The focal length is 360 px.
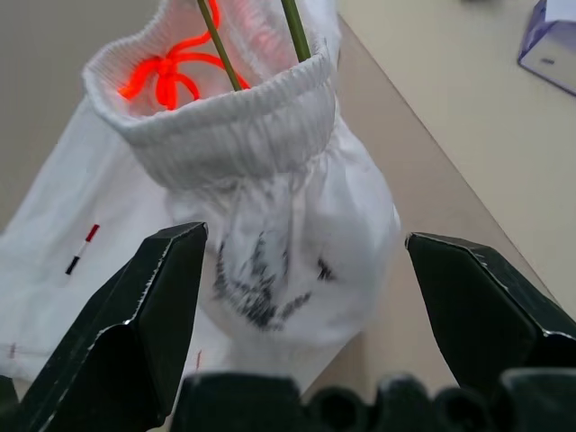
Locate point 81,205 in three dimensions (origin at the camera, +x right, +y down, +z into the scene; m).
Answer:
(-0.150, -0.007, 0.258)

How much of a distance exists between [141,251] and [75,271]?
0.21m

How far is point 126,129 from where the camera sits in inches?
4.34

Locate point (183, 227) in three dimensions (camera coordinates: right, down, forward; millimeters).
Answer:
(-28, 3, 97)

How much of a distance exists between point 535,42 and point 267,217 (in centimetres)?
45.9

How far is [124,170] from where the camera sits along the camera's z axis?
0.916 feet

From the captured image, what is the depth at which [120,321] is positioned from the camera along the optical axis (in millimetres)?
58

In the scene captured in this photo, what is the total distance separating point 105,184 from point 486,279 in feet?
0.89

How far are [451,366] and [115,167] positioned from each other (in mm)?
271

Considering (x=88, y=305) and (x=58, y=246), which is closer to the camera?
(x=88, y=305)

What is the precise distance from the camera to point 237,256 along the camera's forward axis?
0.12m

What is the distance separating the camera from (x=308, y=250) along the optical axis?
0.376 feet

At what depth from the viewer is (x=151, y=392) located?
6.5cm

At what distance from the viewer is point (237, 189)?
0.397ft

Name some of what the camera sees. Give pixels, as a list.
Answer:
- red drawstring (166, 76)
- gathered cloth (269, 135)

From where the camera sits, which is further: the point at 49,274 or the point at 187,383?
the point at 49,274

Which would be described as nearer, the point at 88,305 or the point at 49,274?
the point at 88,305

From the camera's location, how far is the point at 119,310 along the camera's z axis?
0.197 ft
